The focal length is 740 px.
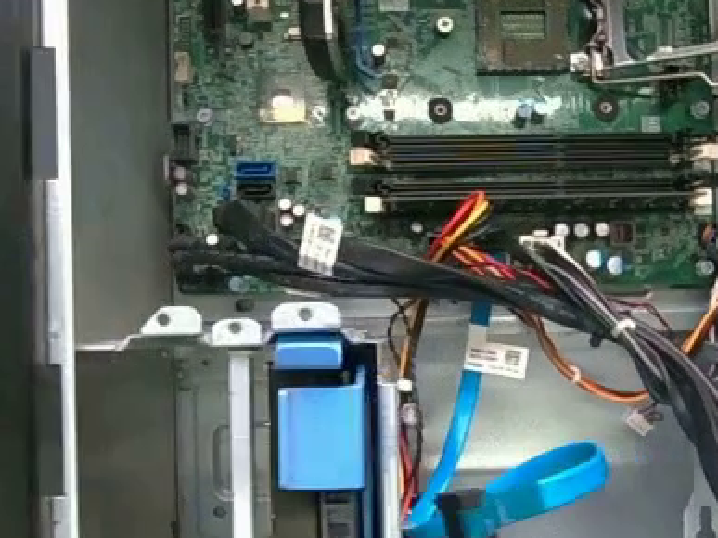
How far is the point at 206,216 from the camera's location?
0.337m

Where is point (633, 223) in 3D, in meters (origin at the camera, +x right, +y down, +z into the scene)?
(0.122, -0.020, 0.320)

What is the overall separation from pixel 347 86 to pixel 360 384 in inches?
7.27

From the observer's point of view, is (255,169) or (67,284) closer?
(67,284)

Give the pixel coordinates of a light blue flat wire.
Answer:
[524,488]

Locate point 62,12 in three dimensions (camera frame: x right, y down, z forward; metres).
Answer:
(-0.072, -0.062, 0.190)

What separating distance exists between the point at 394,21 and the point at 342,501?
22.9cm

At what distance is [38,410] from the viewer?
17.9 centimetres

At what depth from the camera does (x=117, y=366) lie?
27.5 cm

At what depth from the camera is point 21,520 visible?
0.174m

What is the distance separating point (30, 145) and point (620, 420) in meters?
0.270

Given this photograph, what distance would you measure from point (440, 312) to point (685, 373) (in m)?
0.120

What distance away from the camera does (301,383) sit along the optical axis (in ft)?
0.629

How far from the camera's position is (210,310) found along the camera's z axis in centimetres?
34.4

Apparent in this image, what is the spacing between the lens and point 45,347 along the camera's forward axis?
0.182 m

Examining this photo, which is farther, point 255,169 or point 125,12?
point 255,169

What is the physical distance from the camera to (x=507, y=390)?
13.34 inches

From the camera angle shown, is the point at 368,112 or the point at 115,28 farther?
the point at 368,112
